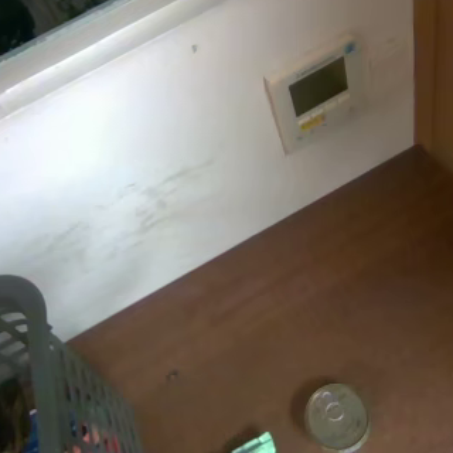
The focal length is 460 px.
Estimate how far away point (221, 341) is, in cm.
65.8
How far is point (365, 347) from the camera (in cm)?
60.4
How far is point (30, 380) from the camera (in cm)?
55.6
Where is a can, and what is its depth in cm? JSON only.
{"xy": [337, 423], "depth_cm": 53.0}
